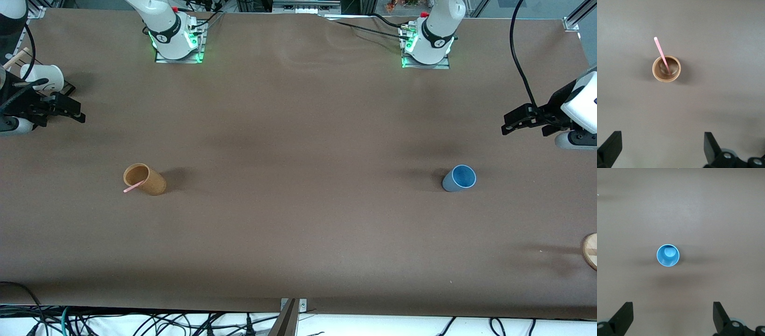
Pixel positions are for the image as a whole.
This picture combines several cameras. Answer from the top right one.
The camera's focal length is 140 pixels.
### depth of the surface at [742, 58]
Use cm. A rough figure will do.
52 cm

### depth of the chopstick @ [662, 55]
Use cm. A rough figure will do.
38 cm

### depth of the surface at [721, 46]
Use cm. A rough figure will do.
52 cm

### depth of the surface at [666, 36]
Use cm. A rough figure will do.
51 cm

